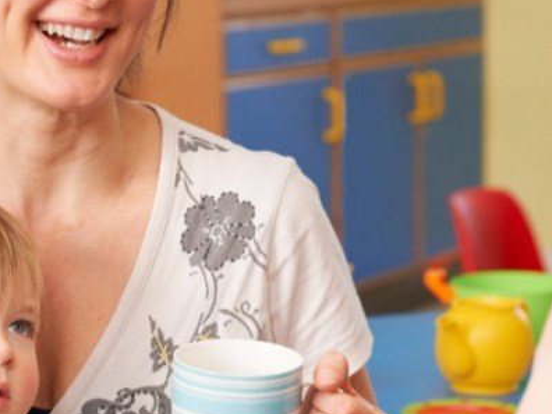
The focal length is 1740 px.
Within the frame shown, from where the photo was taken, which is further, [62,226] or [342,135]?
[342,135]

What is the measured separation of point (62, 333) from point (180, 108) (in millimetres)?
3124

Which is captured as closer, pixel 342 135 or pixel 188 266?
pixel 188 266

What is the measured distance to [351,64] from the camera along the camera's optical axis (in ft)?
17.3

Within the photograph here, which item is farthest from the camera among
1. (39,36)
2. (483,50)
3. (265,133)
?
(483,50)

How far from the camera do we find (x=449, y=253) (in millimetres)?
5930

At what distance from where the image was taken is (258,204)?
1.75 meters

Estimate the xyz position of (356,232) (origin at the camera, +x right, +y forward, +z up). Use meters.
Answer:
(0.25, 5.34, -0.08)

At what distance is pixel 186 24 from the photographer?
15.6 feet

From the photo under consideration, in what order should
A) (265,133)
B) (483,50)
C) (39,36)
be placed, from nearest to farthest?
(39,36) → (265,133) → (483,50)

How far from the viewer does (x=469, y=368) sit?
80.2 inches

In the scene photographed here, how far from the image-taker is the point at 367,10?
17.5ft

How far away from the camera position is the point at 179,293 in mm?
1726

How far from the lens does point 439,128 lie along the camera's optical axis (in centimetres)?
576

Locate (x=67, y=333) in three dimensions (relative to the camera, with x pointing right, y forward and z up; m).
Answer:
(-0.20, 1.71, -0.12)

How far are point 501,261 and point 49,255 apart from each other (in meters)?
1.44

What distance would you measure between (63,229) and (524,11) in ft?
14.3

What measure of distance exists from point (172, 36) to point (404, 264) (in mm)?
1300

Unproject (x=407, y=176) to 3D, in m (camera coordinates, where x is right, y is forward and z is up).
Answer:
(0.43, 5.61, 0.10)

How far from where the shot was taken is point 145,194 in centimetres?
177

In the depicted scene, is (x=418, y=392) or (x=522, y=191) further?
(x=522, y=191)

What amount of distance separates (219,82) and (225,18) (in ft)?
0.59

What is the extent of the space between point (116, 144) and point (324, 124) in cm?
341
